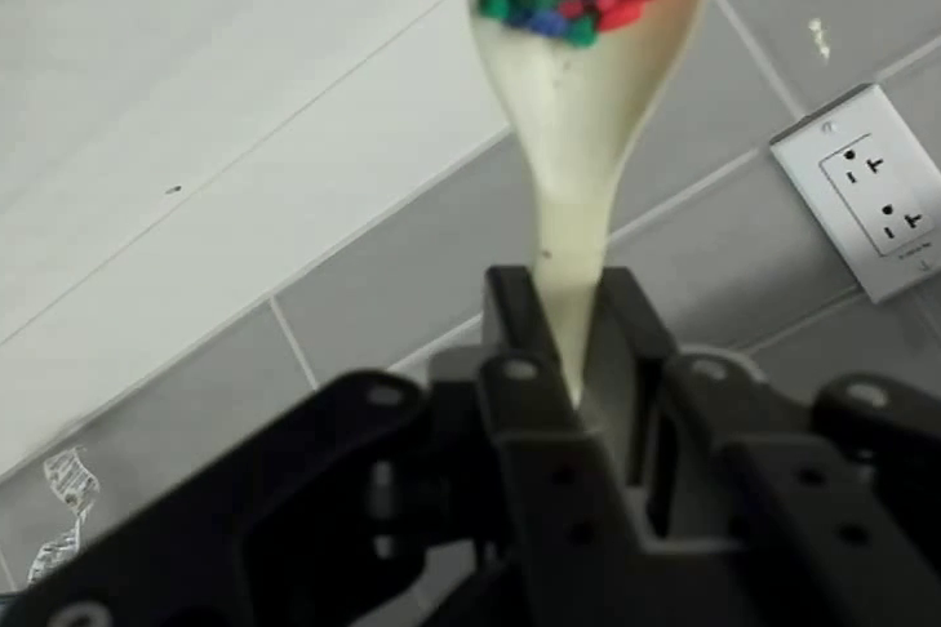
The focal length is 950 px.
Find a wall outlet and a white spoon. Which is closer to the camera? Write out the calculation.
Wall outlet: pixel (880, 195), depth ≈ 54.8 cm
White spoon: pixel (576, 119), depth ≈ 15.0 cm
Compare the depths: 15.0 < 54.8
Closer to the camera: white spoon
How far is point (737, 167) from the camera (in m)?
0.587
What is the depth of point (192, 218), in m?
0.771
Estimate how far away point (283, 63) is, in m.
0.630
